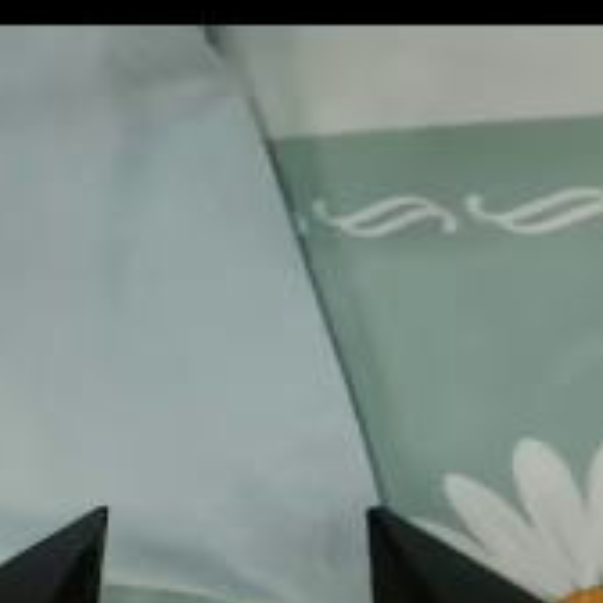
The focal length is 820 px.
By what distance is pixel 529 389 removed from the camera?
210 mm

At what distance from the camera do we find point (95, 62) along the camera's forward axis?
0.218 meters

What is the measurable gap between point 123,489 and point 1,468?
0.201ft

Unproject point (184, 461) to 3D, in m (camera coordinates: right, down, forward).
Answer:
(-0.039, 0.053, 0.270)

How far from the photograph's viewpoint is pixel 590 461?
211 millimetres

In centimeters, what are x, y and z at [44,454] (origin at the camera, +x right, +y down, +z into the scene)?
(-9.7, 5.7, 30.0)

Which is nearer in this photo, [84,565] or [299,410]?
[84,565]

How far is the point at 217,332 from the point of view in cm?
23.9

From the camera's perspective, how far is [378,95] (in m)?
0.192

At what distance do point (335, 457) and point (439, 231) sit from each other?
3.13 inches

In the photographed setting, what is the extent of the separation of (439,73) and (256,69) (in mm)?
44

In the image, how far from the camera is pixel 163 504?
0.283 metres

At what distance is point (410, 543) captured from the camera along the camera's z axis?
16.9cm

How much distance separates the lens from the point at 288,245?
217mm

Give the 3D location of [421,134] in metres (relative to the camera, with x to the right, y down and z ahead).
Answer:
(0.027, -0.037, 0.191)

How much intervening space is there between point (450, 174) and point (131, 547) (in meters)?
0.190

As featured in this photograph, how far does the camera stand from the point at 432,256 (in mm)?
203

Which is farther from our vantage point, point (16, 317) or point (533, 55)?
point (16, 317)

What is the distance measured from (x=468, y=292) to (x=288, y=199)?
0.050 metres

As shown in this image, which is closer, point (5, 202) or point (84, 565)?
point (84, 565)

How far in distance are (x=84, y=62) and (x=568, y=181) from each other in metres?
0.125
